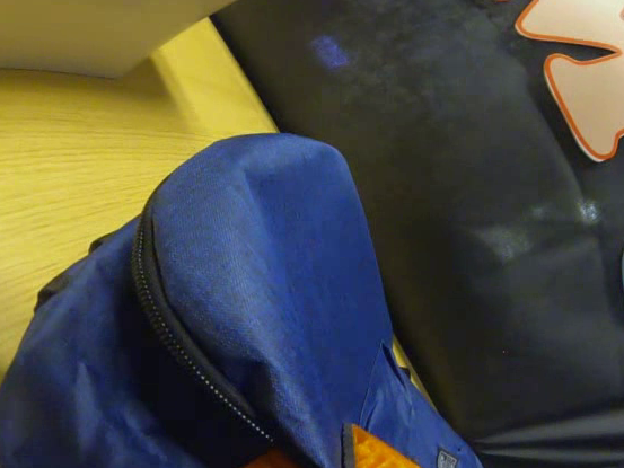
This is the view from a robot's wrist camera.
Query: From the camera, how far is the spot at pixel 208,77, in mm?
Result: The spot at pixel 208,77 sits about 334 millimetres away.
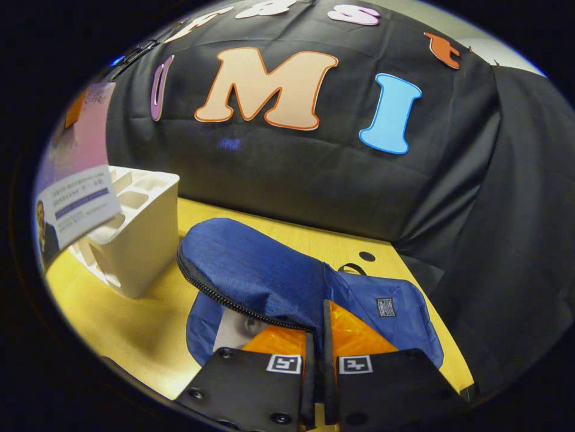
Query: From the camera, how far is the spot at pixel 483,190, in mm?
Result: The spot at pixel 483,190 sits about 435 millimetres away.
